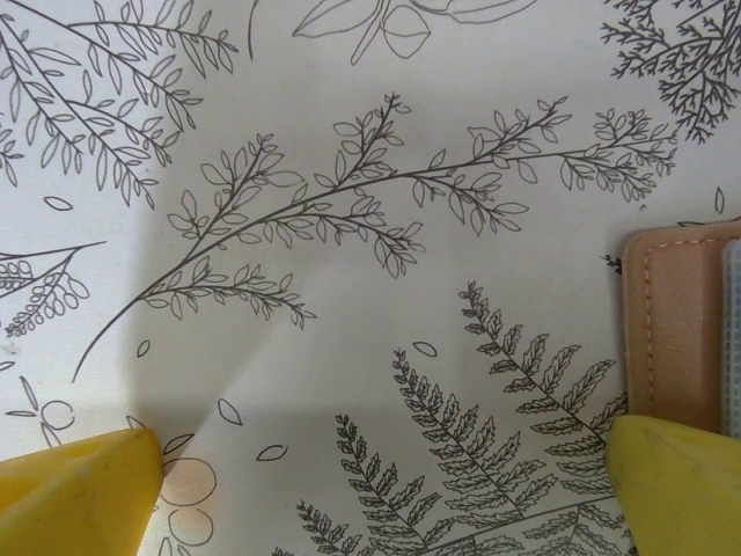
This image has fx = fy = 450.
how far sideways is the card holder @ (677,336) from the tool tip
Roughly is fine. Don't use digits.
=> right by six centimetres
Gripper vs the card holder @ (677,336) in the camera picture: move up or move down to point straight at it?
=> up
